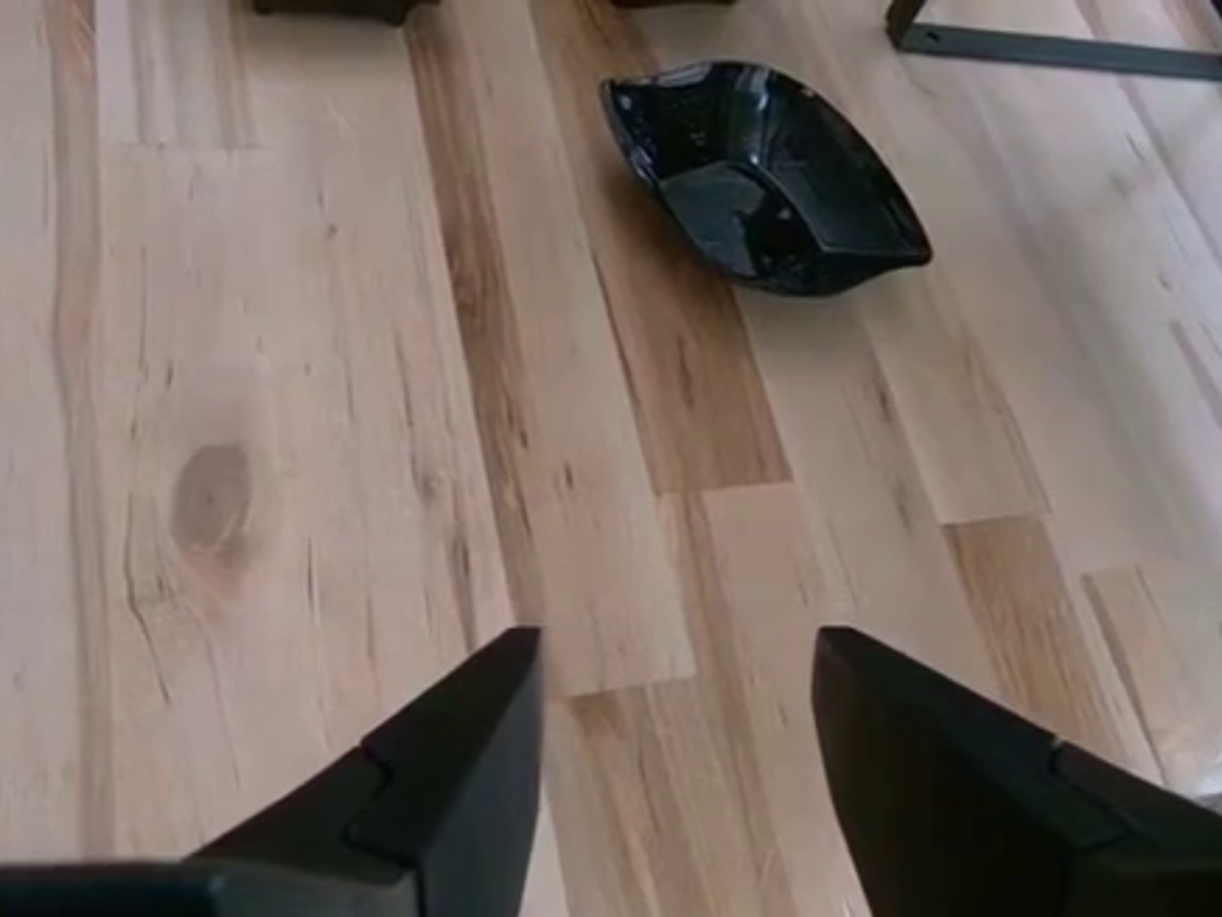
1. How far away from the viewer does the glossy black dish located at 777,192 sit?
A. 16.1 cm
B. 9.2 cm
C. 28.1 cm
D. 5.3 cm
C
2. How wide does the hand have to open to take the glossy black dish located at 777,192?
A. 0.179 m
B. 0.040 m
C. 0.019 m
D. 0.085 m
D
